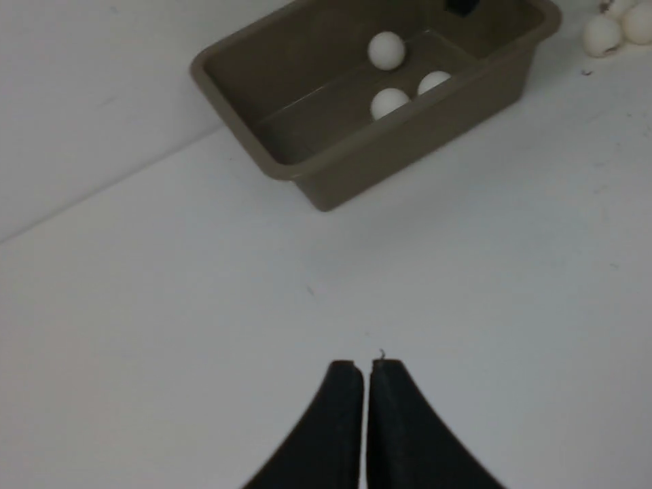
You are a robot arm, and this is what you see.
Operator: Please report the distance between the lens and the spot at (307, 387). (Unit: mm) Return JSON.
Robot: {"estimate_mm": 467}
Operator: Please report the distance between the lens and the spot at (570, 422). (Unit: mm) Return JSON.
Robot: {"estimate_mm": 404}
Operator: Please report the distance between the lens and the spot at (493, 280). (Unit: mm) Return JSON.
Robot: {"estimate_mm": 486}
